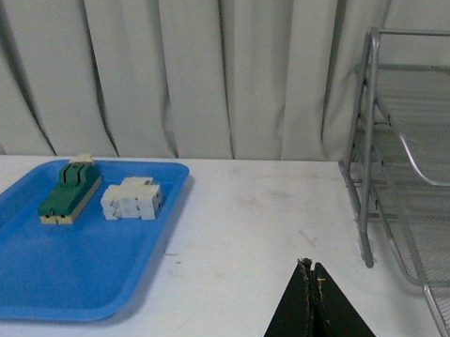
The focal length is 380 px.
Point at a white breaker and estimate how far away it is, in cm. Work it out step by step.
Location: (131, 200)
Opposite edges: (101, 198), (162, 198)
Size in the image = 162 - 101 = 61 px
Real size ≈ 8.4 cm
Depth = focal length * real size / size in the image = 380 * 8.4 / 61 = 52.3 cm
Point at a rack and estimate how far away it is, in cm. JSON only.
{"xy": [372, 148], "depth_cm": 48.1}
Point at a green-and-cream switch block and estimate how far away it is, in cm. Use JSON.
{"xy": [69, 194], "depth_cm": 55.7}
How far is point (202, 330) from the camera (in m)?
0.391
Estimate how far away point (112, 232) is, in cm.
52.9
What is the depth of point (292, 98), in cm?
64.2
